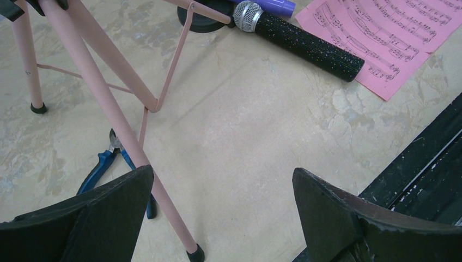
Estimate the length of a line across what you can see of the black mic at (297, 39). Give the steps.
Real size ≈ 3.8 cm
Opposite edges: (291, 52), (302, 30)
Size in the image = √((302 - 291)² + (52 - 30)²) = 25 px
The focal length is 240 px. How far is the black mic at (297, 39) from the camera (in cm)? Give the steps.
Depth = focal length · real size / size in the image = 240 · 3.8 / 25 = 36.5 cm
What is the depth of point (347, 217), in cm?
7.7
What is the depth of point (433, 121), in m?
0.356
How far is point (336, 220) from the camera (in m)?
0.085
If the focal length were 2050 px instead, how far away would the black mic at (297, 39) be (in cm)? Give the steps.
Depth = focal length · real size / size in the image = 2050 · 3.8 / 25 = 311.6 cm
